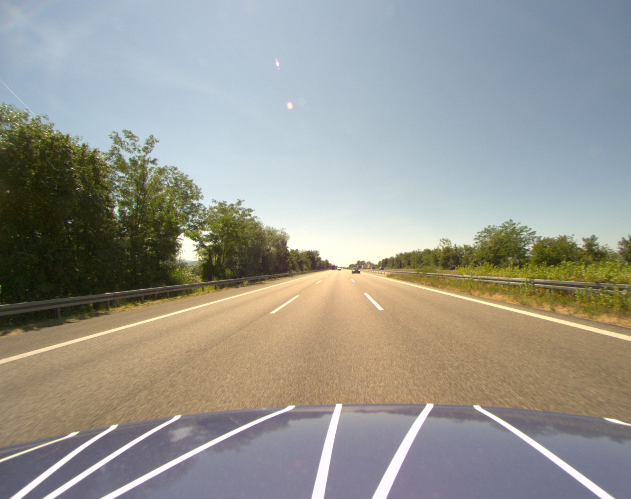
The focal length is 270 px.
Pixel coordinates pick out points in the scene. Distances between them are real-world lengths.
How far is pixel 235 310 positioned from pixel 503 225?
177 feet

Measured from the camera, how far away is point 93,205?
12.9m

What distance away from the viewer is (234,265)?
38028mm

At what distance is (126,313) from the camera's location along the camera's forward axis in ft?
39.3

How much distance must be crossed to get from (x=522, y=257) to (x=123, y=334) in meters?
58.0

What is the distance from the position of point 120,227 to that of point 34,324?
1012 cm

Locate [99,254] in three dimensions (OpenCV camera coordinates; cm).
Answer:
(-1226, 35, 1672)

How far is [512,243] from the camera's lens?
44.5 meters

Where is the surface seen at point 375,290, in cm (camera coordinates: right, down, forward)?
(410, 275, 1750)

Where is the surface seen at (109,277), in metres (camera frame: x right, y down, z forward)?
(-11.94, 1.70, 16.88)

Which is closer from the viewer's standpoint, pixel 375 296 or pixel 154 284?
pixel 375 296

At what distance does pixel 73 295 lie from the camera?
1541 centimetres

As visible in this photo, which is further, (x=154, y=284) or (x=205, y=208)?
(x=205, y=208)

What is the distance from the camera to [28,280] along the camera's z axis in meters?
12.8

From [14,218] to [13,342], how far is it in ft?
24.3

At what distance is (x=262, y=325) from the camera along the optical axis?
7.90 m

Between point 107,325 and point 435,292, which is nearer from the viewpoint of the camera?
point 107,325

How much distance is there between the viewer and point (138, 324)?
933 cm

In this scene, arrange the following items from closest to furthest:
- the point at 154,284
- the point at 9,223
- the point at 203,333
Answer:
the point at 203,333, the point at 9,223, the point at 154,284

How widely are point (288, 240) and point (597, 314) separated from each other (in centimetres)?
5001

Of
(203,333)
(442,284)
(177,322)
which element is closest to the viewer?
(203,333)

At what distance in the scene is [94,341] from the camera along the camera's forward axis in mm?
7144

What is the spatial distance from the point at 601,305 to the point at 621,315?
4.22ft
